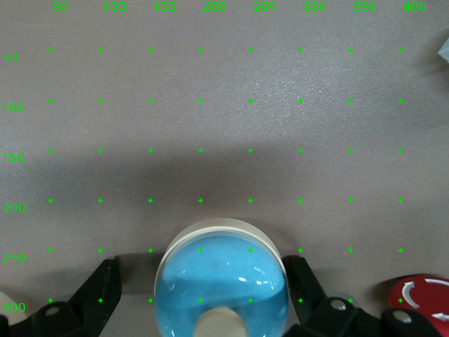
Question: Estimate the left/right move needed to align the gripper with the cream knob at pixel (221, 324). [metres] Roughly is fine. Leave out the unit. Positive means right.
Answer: +0.01

